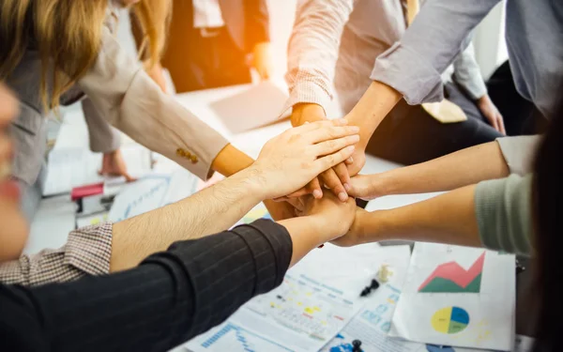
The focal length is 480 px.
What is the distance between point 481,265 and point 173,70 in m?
1.09

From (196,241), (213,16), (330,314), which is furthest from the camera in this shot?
(213,16)

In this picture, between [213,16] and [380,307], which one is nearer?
[380,307]

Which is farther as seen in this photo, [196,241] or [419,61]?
[419,61]

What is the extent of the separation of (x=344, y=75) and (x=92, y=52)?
50 cm

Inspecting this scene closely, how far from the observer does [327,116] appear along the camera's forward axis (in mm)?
906

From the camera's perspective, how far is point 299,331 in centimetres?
80

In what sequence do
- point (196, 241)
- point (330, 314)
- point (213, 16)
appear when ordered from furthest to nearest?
point (213, 16)
point (330, 314)
point (196, 241)

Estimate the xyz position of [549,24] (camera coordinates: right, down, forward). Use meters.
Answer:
(0.41, -0.23, 0.72)

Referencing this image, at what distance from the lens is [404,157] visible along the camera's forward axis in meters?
0.91

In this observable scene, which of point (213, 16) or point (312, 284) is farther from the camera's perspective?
point (213, 16)

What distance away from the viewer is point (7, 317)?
40 centimetres

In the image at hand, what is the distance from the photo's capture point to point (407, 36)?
0.85 meters

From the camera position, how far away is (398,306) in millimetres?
819

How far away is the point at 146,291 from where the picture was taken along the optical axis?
1.51 ft

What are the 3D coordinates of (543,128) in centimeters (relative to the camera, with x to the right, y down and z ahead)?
(24, -4, 43)

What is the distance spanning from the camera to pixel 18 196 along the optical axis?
3.21 ft

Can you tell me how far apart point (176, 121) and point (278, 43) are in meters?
0.47

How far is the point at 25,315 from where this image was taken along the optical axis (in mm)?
410

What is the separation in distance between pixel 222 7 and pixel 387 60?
2.29 feet

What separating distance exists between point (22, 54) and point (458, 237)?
807mm

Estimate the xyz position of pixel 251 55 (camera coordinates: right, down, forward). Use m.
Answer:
(-0.09, -0.37, 1.47)

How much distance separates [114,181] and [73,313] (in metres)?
0.87
